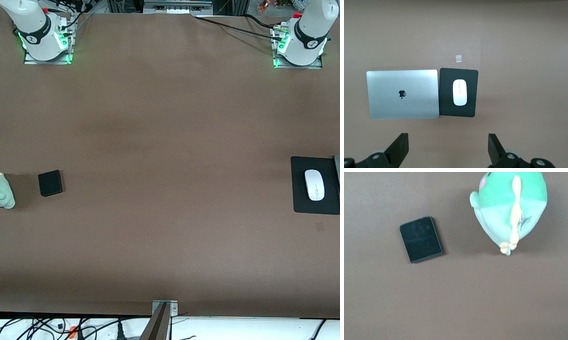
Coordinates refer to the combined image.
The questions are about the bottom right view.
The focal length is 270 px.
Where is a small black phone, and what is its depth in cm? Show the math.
Location: (420, 239)
Opposite edges: (415, 220), (428, 259)
Apparent size = sqrt((428 - 415)^2 + (259 - 220)^2) = 41 px
Physical size: about 8.6 cm
Distance = focal length * physical size / apparent size = 270 * 8.6 / 41 = 56.6 cm
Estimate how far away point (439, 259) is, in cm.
57.9
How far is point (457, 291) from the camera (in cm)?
58.7
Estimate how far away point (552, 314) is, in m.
0.578
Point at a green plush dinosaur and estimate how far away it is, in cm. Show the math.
Location: (510, 200)
Opposite edges: (483, 176), (535, 224)
Apparent size = sqrt((535 - 483)^2 + (224 - 176)^2) = 71 px
Physical size: about 10.6 cm
Distance = focal length * physical size / apparent size = 270 * 10.6 / 71 = 40.3 cm
